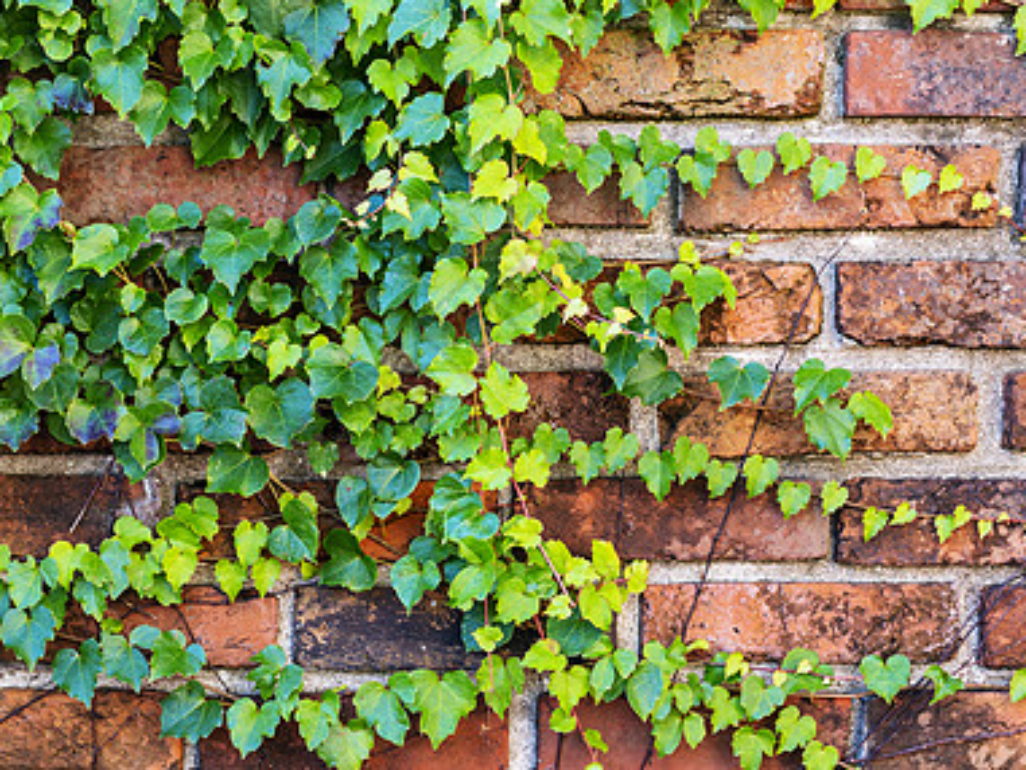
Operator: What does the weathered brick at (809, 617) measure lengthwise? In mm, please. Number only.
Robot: 203
